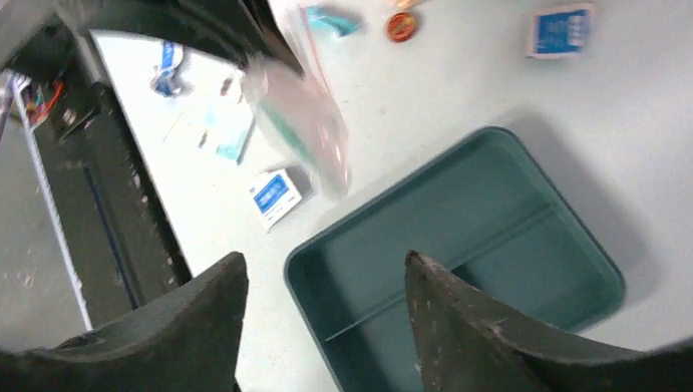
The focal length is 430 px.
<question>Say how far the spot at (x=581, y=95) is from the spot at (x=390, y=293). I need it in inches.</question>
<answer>8.4 inches</answer>
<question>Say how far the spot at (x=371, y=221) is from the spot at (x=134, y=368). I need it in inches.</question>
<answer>12.5 inches</answer>
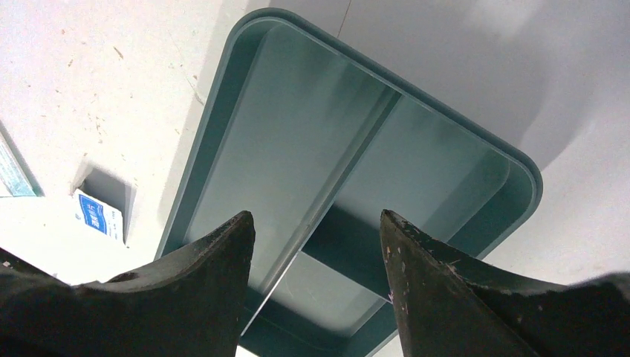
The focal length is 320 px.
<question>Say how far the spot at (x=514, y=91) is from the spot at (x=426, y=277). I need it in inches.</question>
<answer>4.3 inches</answer>
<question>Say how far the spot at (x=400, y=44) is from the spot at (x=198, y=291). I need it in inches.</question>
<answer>5.2 inches</answer>
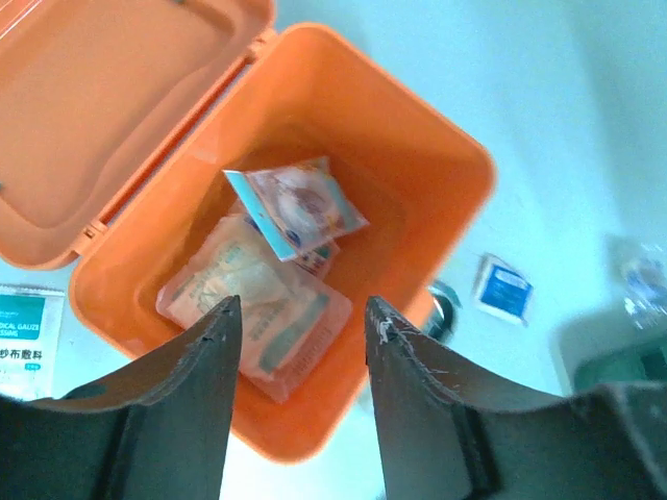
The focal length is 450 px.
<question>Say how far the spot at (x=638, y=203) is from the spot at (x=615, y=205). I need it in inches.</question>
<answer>1.0 inches</answer>
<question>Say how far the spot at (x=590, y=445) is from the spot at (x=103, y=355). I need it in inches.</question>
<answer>13.9 inches</answer>
